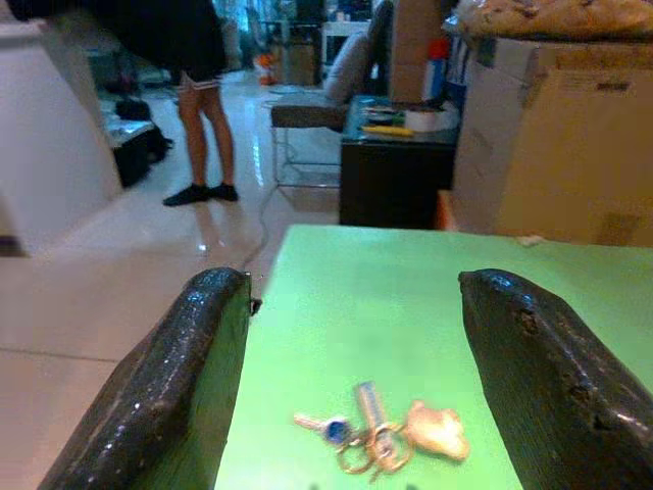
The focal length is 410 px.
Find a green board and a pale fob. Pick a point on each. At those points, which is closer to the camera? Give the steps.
Green board: pixel (361, 306), depth ≈ 43.4 cm
Pale fob: pixel (434, 431), depth ≈ 28.1 cm
Depths: 28.1 < 43.4
Answer: pale fob
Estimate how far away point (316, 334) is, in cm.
39.3
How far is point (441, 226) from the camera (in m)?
0.885
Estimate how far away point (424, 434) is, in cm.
28.1
